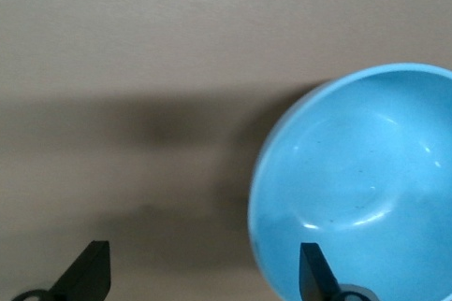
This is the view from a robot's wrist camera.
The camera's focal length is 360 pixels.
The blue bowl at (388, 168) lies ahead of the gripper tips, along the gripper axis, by 55 mm.
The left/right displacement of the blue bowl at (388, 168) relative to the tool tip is 106 mm right.
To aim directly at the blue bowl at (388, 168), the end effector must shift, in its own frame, up.
